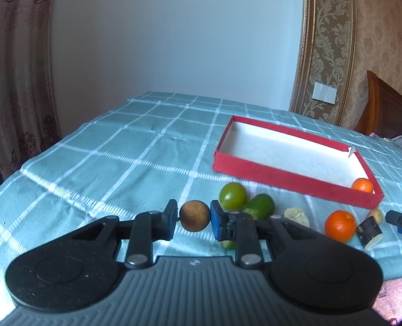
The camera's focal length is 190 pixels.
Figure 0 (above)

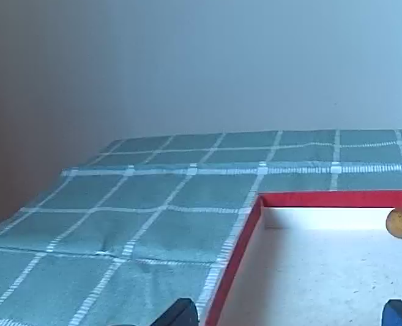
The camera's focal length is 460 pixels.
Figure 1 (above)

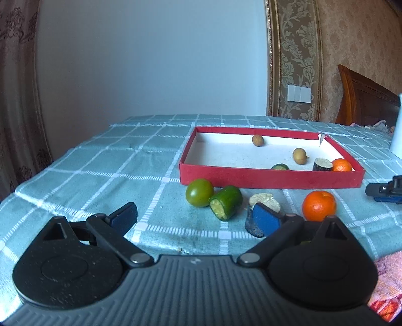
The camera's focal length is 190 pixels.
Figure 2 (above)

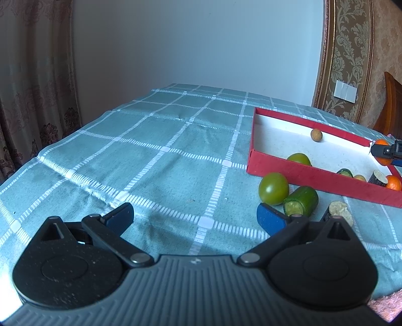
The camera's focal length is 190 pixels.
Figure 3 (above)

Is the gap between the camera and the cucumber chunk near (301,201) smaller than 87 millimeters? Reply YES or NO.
NO
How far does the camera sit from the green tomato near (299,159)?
206 millimeters
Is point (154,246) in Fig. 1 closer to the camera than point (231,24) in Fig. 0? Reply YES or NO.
YES
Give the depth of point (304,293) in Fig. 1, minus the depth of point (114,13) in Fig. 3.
-317 millimeters
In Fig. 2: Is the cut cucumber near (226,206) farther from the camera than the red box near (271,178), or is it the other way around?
The red box
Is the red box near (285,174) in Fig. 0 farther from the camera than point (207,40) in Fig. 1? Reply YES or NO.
NO
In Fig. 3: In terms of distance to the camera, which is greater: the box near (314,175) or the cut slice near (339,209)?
The box
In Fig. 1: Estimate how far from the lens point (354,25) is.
831 millimeters
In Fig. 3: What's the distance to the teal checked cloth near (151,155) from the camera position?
249 millimeters
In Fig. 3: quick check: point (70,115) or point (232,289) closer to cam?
Point (232,289)
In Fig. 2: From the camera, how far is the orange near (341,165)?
230 millimeters
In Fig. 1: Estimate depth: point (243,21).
850 millimeters
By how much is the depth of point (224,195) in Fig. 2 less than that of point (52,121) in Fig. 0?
599 millimeters
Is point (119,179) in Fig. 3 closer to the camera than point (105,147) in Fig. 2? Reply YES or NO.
YES
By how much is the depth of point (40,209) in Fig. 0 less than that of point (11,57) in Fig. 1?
712 millimeters
